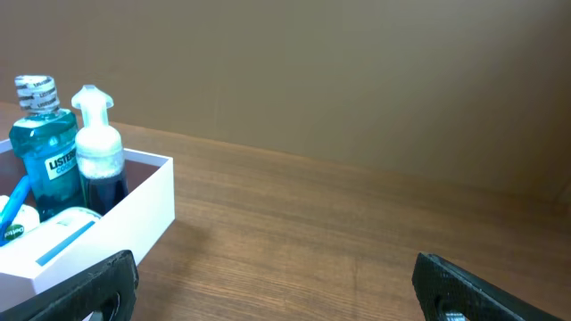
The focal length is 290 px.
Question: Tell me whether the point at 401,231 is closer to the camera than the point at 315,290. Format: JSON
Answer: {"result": false}

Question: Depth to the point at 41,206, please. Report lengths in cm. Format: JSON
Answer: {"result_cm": 32.0}

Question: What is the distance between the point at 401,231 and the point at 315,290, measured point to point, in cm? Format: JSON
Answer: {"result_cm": 19.3}

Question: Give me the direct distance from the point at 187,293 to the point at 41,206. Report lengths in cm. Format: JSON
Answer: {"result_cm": 19.4}

